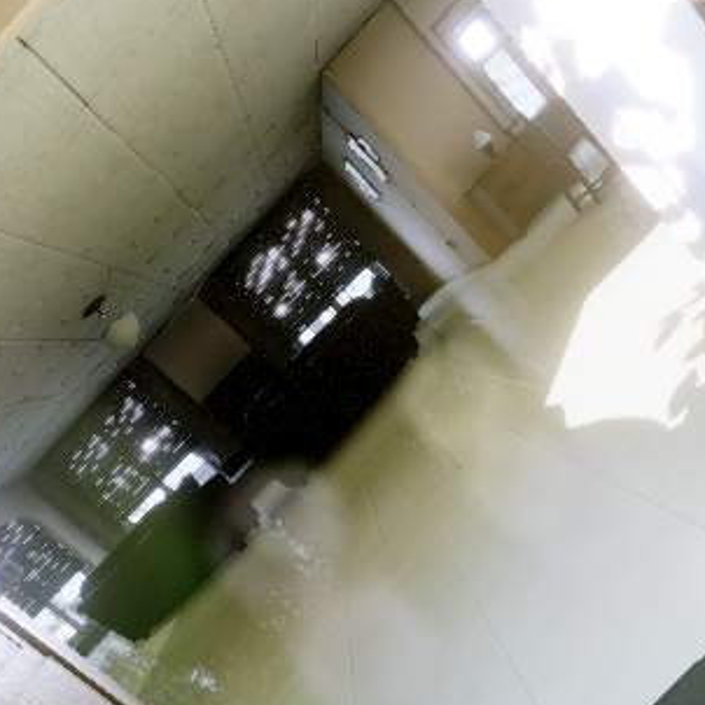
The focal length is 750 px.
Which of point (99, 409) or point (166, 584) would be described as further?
point (99, 409)

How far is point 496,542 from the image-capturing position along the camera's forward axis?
7.37ft

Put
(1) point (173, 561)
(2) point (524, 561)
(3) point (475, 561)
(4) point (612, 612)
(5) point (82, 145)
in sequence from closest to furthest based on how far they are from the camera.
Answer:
(4) point (612, 612) < (2) point (524, 561) < (3) point (475, 561) < (5) point (82, 145) < (1) point (173, 561)

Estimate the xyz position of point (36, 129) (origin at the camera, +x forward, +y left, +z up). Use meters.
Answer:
(4.88, 1.81, 1.22)

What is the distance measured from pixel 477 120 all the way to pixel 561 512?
7.76 meters

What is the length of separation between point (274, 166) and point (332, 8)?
10.5ft

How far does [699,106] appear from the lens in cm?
108

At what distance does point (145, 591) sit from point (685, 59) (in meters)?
7.12

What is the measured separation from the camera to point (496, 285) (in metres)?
7.23

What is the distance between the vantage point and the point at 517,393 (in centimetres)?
349

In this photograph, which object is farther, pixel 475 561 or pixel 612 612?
pixel 475 561

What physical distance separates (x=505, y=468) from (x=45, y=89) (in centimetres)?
344

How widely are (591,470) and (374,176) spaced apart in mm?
9208

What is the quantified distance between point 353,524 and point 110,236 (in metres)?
4.42

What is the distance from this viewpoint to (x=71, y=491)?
1292cm

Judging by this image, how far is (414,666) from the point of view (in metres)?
1.99

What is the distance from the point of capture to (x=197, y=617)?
238 inches

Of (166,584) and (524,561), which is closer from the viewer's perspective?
(524,561)

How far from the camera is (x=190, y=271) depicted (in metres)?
11.4

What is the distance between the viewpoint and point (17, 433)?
10126 millimetres

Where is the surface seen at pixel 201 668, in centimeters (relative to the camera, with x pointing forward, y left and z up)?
(429, 91, -191)

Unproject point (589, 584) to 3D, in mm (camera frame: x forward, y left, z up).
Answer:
(1607, -545, -533)

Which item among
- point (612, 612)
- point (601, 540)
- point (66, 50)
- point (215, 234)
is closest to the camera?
point (612, 612)
